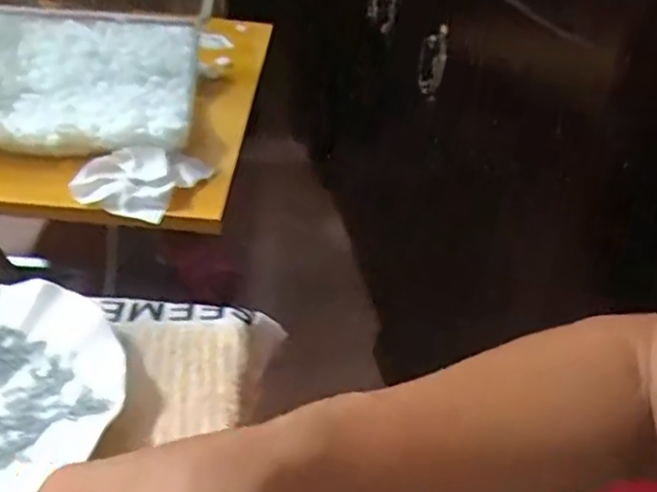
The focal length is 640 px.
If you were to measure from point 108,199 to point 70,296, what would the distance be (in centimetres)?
15.7

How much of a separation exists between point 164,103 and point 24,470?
0.398m

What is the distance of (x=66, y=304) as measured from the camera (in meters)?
0.406

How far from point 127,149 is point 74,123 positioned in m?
0.055

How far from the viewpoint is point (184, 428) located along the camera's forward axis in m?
0.369

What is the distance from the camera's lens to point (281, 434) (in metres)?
0.216

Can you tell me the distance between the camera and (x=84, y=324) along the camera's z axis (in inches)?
15.61

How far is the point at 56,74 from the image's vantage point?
27.15 inches

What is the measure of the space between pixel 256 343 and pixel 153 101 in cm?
30.9

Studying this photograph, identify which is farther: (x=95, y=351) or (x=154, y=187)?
(x=154, y=187)

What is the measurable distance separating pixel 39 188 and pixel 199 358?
300 millimetres

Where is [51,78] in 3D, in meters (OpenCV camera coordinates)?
(-0.295, -0.178, 0.683)

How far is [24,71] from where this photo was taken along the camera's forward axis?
0.684 m

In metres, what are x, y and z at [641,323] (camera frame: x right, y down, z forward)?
(0.155, 0.039, 0.318)

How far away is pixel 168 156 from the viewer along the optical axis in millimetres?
592

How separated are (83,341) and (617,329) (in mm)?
298

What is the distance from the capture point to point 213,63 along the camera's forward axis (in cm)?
84.7

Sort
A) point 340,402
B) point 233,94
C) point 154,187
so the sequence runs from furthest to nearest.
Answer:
point 233,94 > point 154,187 > point 340,402

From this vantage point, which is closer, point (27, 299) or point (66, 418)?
point (66, 418)

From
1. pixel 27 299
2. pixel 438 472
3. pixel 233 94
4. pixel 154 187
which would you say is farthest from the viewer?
pixel 233 94

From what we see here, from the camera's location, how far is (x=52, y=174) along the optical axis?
600 mm

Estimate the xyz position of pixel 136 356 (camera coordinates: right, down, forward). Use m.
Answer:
(-0.119, 0.068, 0.396)

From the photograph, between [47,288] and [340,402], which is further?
[47,288]
